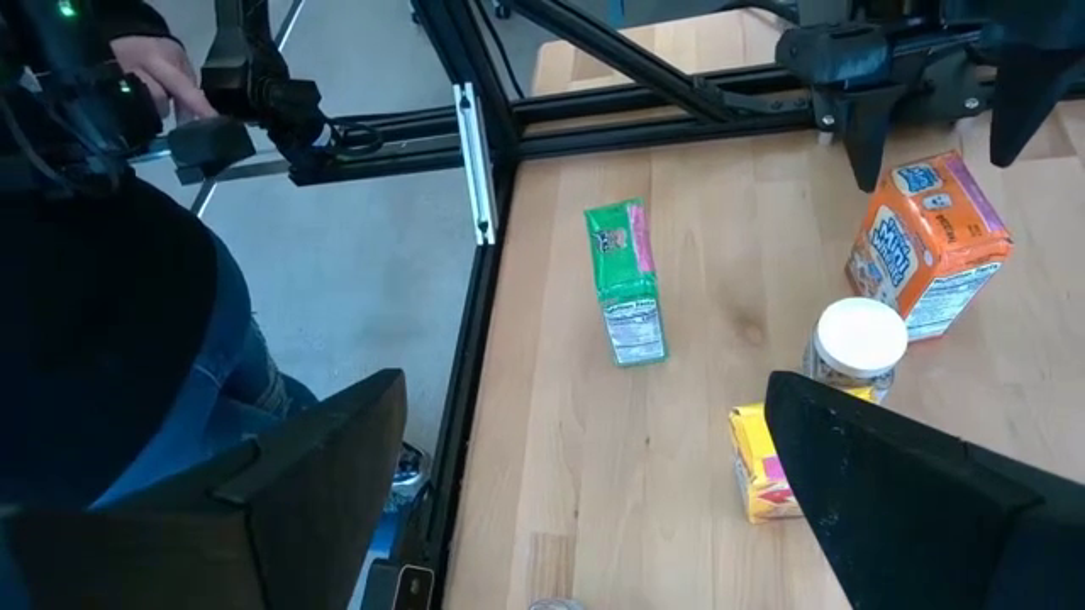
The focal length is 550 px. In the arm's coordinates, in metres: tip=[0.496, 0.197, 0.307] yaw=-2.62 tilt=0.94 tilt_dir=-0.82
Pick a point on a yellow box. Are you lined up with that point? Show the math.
Yellow box: at (770, 502)
Going straight down, the gripper lands at: (698, 565)
Offset right in the image ≈ 0.048 m
Offset up in the image ≈ 0.027 m
Image right, in the arm's axes = (cos(yaw), sin(yaw)) = (cos(-2.62), sin(-2.62)) = (-0.867, -0.498)
Image up, in the arm's axes = (-sin(yaw), cos(yaw)) = (0.498, -0.867)
Move = offset right × image right + offset up × image up = 0.048 × (-0.867, -0.498) + 0.027 × (0.498, -0.867) = (-0.028, -0.047) m
Goal = tip + move = (0.496, 0.197) + (-0.028, -0.047) = (0.468, 0.150) m
Distance to move = √((-0.028)² + (-0.047)²) = 0.055 m
Lined up (within 0.02 m)? 0.055 ≥ 0.02, so no
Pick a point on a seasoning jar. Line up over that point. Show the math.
Seasoning jar: at (856, 346)
Going straight down, the gripper lands at: (698, 565)
Offset right in the image ≈ 0.105 m
Offset up in the image ≈ 0.096 m
Image right, in the arm's axes = (cos(yaw), sin(yaw)) = (cos(-2.62), sin(-2.62)) = (-0.867, -0.498)
Image up, in the arm's axes = (-sin(yaw), cos(yaw)) = (0.498, -0.867)
Move = offset right × image right + offset up × image up = 0.105 × (-0.867, -0.498) + 0.096 × (0.498, -0.867) = (-0.043, -0.136) m
Goal = tip + move = (0.496, 0.197) + (-0.043, -0.136) = (0.453, 0.061) m
Distance to move = √((-0.043)² + (-0.136)²) = 0.143 m
Lined up already (within 0.02 m)? 0.143 ≥ 0.02, so no
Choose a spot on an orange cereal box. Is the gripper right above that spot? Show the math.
Orange cereal box: at (933, 248)
Going straight down, the gripper lands at: (698, 565)
Offset right in the image ≈ 0.156 m
Offset up in the image ≈ 0.145 m
Image right, in the arm's axes = (cos(yaw), sin(yaw)) = (cos(-2.62), sin(-2.62)) = (-0.867, -0.498)
Image up, in the arm's axes = (-sin(yaw), cos(yaw)) = (0.498, -0.867)
Move = offset right × image right + offset up × image up = 0.156 × (-0.867, -0.498) + 0.145 × (0.498, -0.867) = (-0.063, -0.203) m
Goal = tip + move = (0.496, 0.197) + (-0.063, -0.203) = (0.433, -0.006) m
Distance to move = √((-0.063)² + (-0.203)²) = 0.213 m
Lined up (within 0.02 m)? 0.213 ≥ 0.02, so no
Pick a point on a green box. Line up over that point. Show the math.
Green box: at (628, 290)
Going straight down, the gripper lands at: (698, 565)
Offset right in the image ≈ -0.015 m
Offset up in the image ≈ 0.146 m
Image right, in the arm's axes = (cos(yaw), sin(yaw)) = (cos(-2.62), sin(-2.62)) = (-0.867, -0.498)
Image up, in the arm's axes = (-sin(yaw), cos(yaw)) = (0.498, -0.867)
Move = offset right × image right + offset up × image up = -0.015 × (-0.867, -0.498) + 0.146 × (0.498, -0.867) = (0.086, -0.119) m
Goal = tip + move = (0.496, 0.197) + (0.086, -0.119) = (0.582, 0.078) m
Distance to move = √(0.086² + (-0.119)²) = 0.147 m
Lined up already (within 0.02 m)? 0.147 ≥ 0.02, so no
